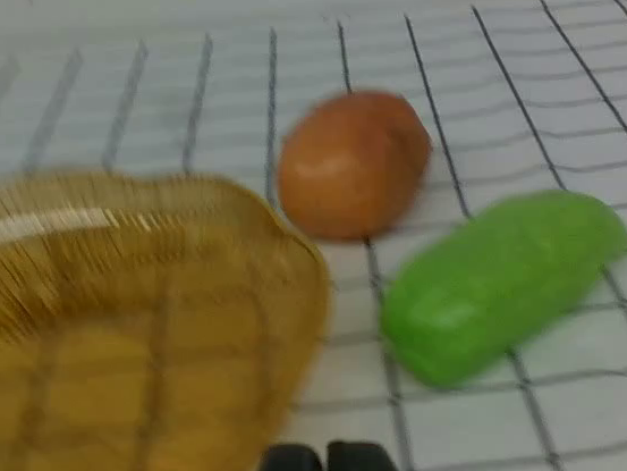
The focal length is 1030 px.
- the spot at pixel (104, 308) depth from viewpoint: 16.3 in
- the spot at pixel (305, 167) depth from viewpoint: 17.6 in
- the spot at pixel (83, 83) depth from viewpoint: 23.8 in
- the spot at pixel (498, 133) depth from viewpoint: 21.2 in
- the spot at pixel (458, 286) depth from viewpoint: 14.7 in
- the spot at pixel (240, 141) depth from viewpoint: 21.1 in
